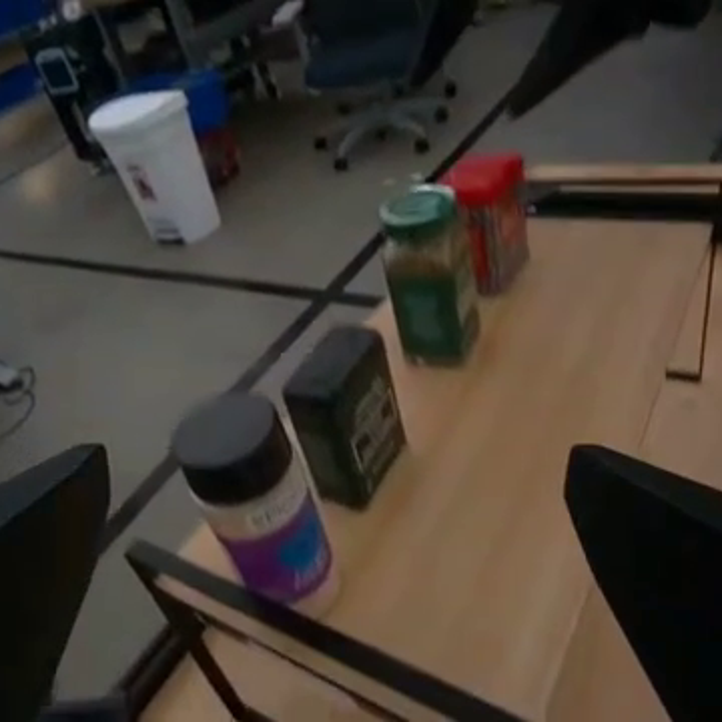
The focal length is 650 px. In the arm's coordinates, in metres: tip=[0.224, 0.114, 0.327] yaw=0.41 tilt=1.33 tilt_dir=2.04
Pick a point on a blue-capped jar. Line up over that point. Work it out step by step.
Blue-capped jar: at (249, 500)
Spot straight below the gripper: below the picture
Offset right in the picture ≈ -0.049 m
Offset up in the picture ≈ 0.099 m
Picture right, in the arm's axes = (cos(yaw), sin(yaw)) = (cos(0.41), sin(0.41)) = (0.917, 0.399)
Picture up, in the arm's axes = (-sin(yaw), cos(yaw)) = (-0.399, 0.917)
Move = offset right × picture right + offset up × picture up = -0.049 × (0.917, 0.399) + 0.099 × (-0.399, 0.917) = (-0.084, 0.071) m
New position = tip + move = (0.224, 0.114) + (-0.084, 0.071) = (0.140, 0.185) m
Distance to move = √((-0.084)² + 0.071²) = 0.110 m
Lined up before moving (within 0.02 m)? 0.110 ≥ 0.02, so no
